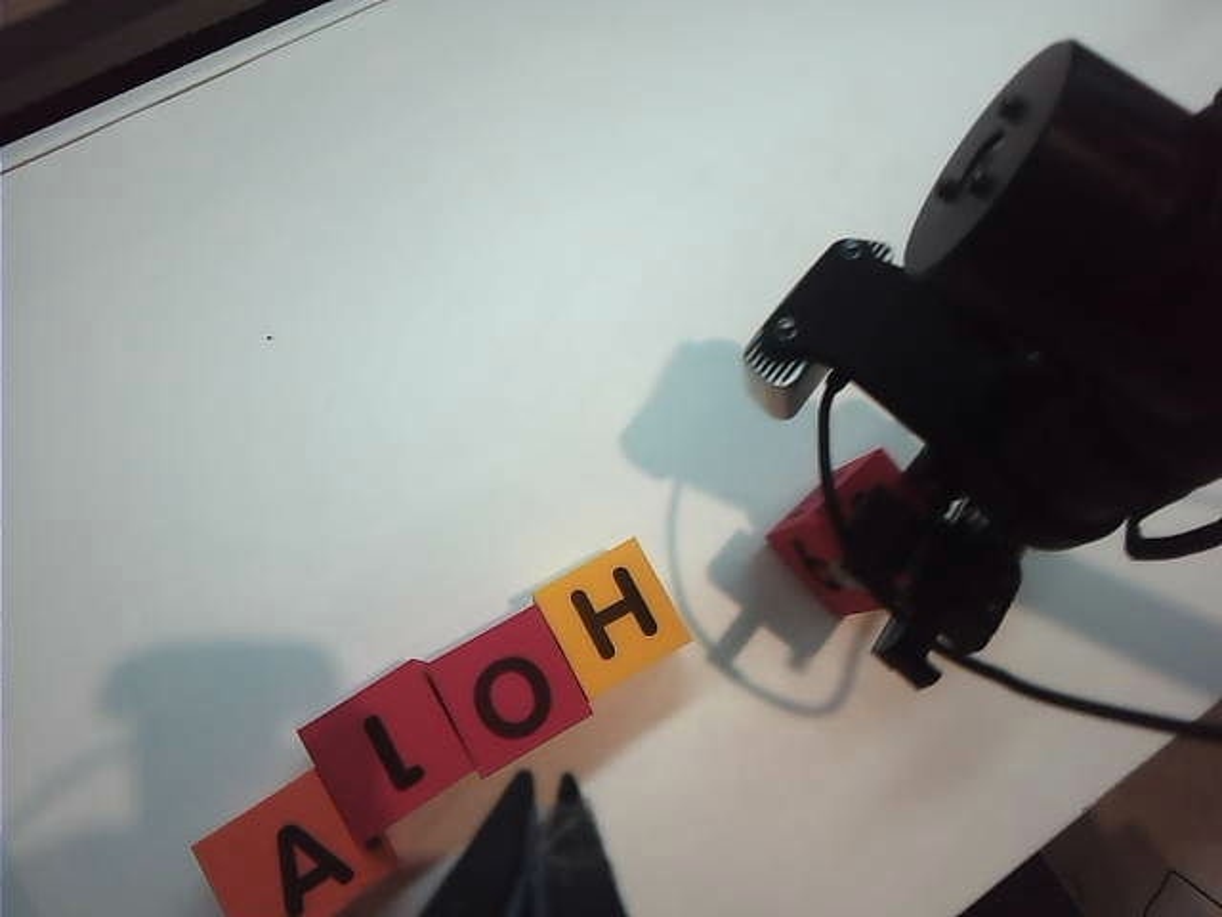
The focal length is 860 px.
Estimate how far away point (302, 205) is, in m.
0.458
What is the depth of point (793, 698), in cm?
40.6
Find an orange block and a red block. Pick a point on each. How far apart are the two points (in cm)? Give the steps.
Orange block: pixel (287, 858), depth ≈ 32.9 cm
Red block: pixel (510, 692), depth ≈ 35.2 cm
Offset across the image ≈ 9.9 cm
Depth offset = 35.2 − 32.9 = 2.3 cm
Distance = √(offset across the image² + depth offset²) = √(9.9² + 2.3²) = 10.2 cm
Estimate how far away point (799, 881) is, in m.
0.385
